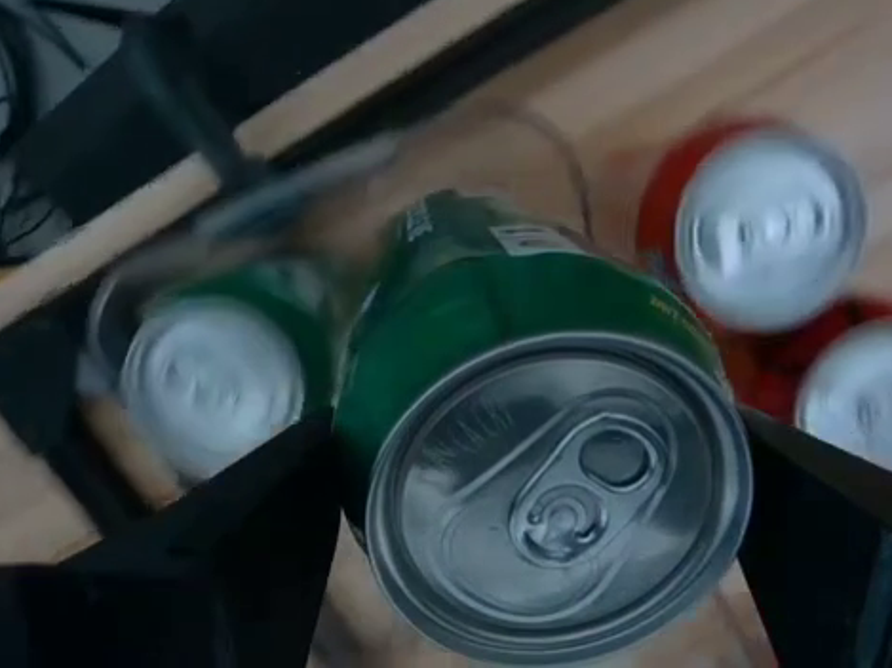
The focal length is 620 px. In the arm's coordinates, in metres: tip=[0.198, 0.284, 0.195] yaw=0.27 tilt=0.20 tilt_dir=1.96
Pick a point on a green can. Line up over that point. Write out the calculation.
Green can: pixel (539, 429)
Spot straight below the gripper: (514, 438)
Gap right in the image ≈ 0.002 m
Gap up in the image ≈ 0.010 m
Image right, in the arm's axes = (cos(yaw), sin(yaw)) = (cos(0.27), sin(0.27)) = (0.964, 0.267)
Image up, in the arm's axes = (-sin(yaw), cos(yaw)) = (-0.267, 0.964)
Move = gap right × image right + gap up × image up = 0.002 × (0.964, 0.267) + 0.010 × (-0.267, 0.964) = (-0.001, 0.010) m
Goal = tip + move = (0.198, 0.284) + (-0.001, 0.010) = (0.197, 0.294) m
Length of the move = √((-0.001)² + 0.010²) = 0.010 m
Lined up before moving (within 0.02 m)? 0.010 < 0.02, so yes
